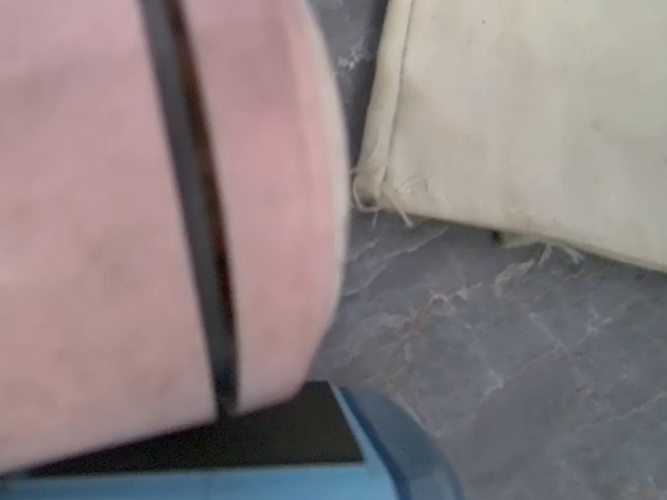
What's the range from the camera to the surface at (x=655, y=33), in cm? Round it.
15 centimetres
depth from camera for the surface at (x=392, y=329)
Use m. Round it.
0.13 metres
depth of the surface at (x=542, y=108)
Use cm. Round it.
14 centimetres
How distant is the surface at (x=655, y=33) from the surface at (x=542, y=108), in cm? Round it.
4 centimetres
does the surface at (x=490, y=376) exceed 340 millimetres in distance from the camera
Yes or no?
no
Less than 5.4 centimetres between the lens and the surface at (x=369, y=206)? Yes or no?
no
